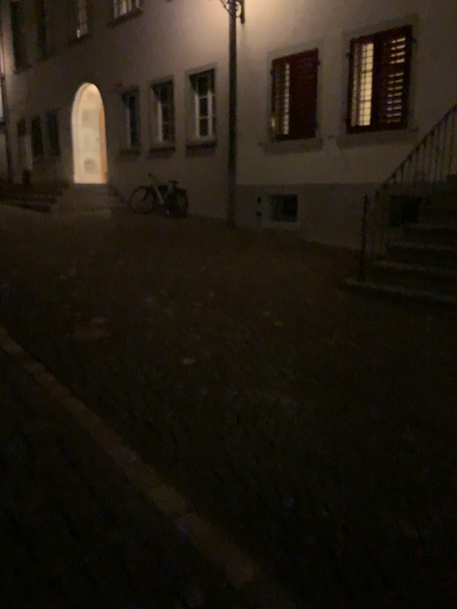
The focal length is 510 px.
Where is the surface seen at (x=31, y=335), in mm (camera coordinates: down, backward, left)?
(306, -4172, 1599)

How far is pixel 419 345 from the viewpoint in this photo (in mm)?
4301

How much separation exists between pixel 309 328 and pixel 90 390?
2142 mm

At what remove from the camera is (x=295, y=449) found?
8.90 feet

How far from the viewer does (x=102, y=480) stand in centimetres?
237

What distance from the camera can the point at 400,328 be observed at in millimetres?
4711

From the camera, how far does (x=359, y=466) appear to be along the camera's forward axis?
2588 mm

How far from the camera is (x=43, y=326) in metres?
4.41

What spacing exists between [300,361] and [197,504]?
1799 mm

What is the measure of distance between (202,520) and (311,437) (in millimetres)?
910

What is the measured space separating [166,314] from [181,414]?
6.34ft

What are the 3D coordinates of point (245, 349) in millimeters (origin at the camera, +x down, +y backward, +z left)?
(408, -4031, -139)

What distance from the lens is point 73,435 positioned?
272 centimetres

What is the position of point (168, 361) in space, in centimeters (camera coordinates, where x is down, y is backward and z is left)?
(47, -375, 43)

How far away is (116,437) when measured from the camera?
108 inches

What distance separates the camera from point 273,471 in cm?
252
